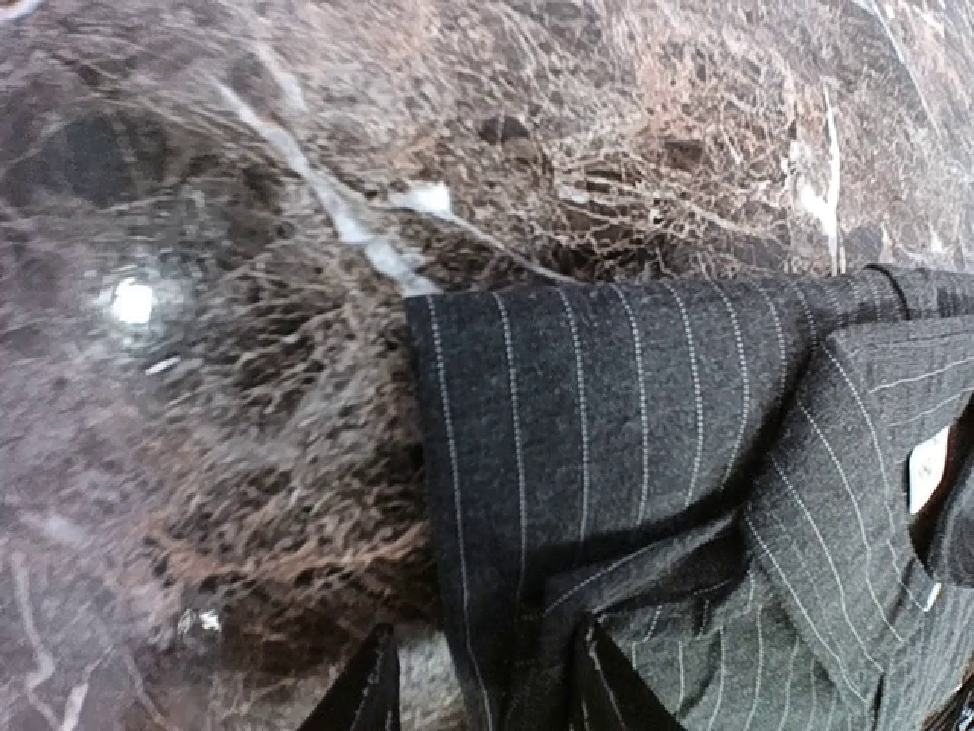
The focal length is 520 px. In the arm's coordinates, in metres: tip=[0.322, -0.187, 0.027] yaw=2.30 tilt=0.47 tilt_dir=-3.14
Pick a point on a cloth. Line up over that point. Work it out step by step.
Cloth: at (667, 460)
Going straight down, the gripper lands at: (486, 644)
Error right in the picture ≈ 0.037 m
Error up in the picture ≈ 0.034 m
Picture right, in the arm's axes = (cos(yaw), sin(yaw)) = (cos(2.30), sin(2.30)) = (-0.666, 0.746)
Picture up, in the arm's axes = (-sin(yaw), cos(yaw)) = (-0.746, -0.666)
Move = error right × picture right + error up × picture up = 0.037 × (-0.666, 0.746) + 0.034 × (-0.746, -0.666) = (-0.050, 0.005) m
Goal = tip + move = (0.322, -0.187) + (-0.050, 0.005) = (0.272, -0.182) m
Length of the move = √((-0.050)² + 0.005²) = 0.050 m
Lined up already (within 0.02 m)? 0.050 ≥ 0.02, so no
